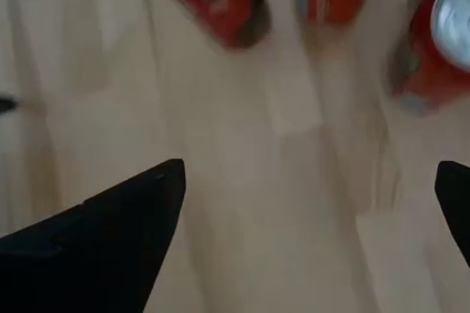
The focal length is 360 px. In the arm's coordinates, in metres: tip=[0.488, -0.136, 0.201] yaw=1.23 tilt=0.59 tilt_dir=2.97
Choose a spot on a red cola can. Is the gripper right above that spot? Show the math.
Red cola can: pixel (465, 46)
Going straight down, the gripper lands at: (322, 193)
Gap right in the image ≈ 0.077 m
Gap up in the image ≈ 0.071 m
Image right, in the arm's axes = (cos(yaw), sin(yaw)) = (cos(1.23), sin(1.23)) = (0.334, 0.942)
Image up, in the arm's axes = (-sin(yaw), cos(yaw)) = (-0.942, 0.334)
Move = gap right × image right + gap up × image up = 0.077 × (0.334, 0.942) + 0.071 × (-0.942, 0.334) = (-0.041, 0.096) m
New position = tip + move = (0.488, -0.136) + (-0.041, 0.096) = (0.447, -0.040) m
Length of the move = √((-0.041)² + 0.096²) = 0.104 m
Lined up (within 0.02 m)? 0.104 ≥ 0.02, so no
